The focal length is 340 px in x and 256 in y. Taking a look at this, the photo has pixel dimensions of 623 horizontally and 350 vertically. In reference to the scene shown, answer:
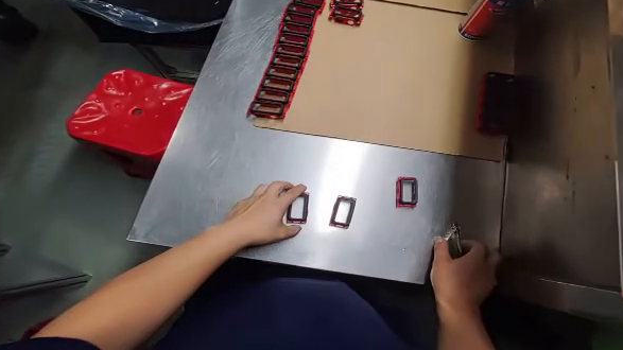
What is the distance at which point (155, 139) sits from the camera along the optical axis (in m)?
0.930

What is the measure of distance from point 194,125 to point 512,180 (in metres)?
0.563

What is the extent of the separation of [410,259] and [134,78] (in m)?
0.953

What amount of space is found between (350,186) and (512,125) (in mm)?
329

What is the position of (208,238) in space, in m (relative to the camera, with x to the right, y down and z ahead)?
(-0.124, 0.102, 0.414)

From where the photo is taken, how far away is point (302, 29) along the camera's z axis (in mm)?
609

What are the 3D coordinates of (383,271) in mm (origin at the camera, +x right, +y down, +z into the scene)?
(111, 196, 516)

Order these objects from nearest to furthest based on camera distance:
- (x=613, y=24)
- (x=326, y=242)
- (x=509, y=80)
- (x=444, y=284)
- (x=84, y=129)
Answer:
(x=613, y=24), (x=444, y=284), (x=326, y=242), (x=509, y=80), (x=84, y=129)

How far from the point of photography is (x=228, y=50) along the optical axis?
624 millimetres

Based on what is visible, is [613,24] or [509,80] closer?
[613,24]

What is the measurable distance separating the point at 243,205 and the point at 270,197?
0.042m

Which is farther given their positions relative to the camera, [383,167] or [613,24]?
[383,167]

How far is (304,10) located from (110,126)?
2.205ft

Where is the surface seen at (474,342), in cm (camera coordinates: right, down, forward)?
(18.6, 25.2, 38.6)

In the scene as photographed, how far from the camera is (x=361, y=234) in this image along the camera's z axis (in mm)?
529

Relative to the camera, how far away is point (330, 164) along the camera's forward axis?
1.835 ft

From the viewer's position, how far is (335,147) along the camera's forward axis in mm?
567

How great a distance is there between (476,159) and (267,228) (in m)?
0.391

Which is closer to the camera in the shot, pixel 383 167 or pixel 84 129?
pixel 383 167

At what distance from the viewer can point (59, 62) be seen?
1530 mm

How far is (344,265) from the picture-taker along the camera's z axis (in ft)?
1.683

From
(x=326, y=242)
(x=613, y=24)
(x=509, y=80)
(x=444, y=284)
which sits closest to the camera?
(x=613, y=24)

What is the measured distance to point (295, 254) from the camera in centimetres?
51.5
